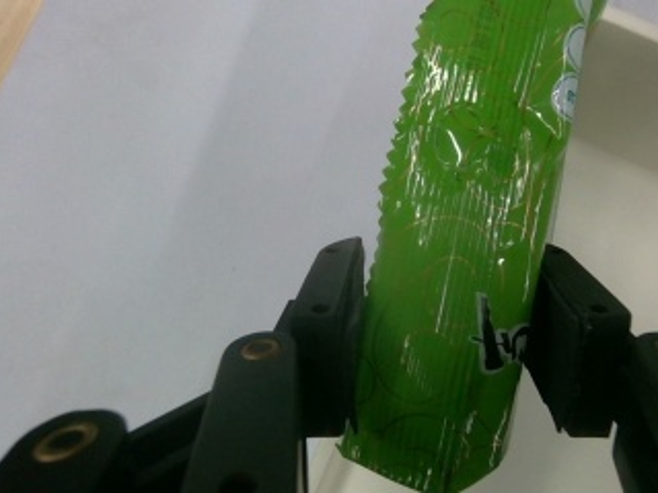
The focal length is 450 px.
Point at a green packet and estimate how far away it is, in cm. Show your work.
Position in the image: (469, 190)
Opposite edges: (380, 217), (541, 252)
Apparent span = √((541 - 380)² + (252 - 217)²) = 165 px
True span ≈ 3.1 cm
Depth = focal length × true span / apparent span = 450 × 3.1 / 165 = 8.5 cm
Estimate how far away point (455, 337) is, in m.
0.08
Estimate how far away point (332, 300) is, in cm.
7.7
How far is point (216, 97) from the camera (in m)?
0.21
